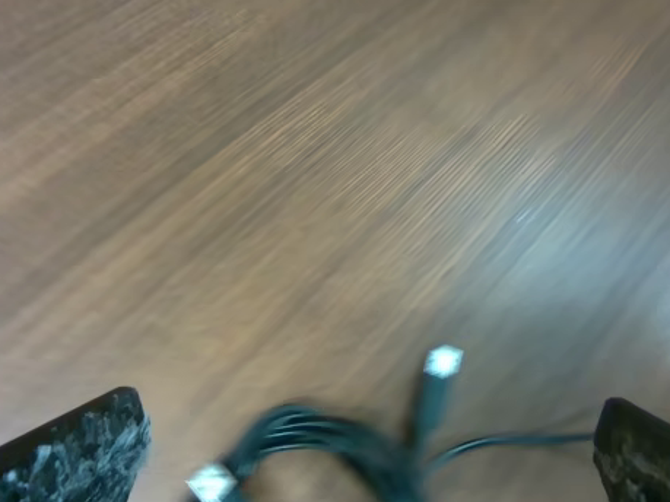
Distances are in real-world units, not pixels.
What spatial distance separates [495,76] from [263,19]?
0.545 ft

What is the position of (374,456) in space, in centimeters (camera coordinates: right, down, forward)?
(1.9, 9.7, 22.3)

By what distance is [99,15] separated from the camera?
326 mm

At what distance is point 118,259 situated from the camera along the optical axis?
0.258m

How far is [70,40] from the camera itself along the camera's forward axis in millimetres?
316

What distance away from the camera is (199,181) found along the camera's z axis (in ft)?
0.914

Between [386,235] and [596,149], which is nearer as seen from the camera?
[386,235]

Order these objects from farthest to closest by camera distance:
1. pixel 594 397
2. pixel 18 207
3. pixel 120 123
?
1. pixel 120 123
2. pixel 18 207
3. pixel 594 397

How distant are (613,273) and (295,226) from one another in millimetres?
188

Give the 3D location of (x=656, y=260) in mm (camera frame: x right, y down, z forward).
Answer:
(195, 6, 269)

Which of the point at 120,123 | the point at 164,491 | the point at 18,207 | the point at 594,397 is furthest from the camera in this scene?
the point at 120,123

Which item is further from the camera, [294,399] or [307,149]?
[307,149]

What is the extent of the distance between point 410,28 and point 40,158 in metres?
0.251

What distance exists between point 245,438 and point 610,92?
1.072 ft

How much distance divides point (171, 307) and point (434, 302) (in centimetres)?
13.7

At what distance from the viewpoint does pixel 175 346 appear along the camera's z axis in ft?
0.791

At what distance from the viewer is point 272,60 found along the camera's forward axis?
317 mm

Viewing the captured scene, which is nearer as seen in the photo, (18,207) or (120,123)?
(18,207)

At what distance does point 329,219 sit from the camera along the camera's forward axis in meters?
0.272

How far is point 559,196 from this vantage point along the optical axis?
284 mm

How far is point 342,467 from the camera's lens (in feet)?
0.725

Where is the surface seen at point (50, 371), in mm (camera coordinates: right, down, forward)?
(-134, 57, 235)

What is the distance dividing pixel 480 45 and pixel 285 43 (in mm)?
139
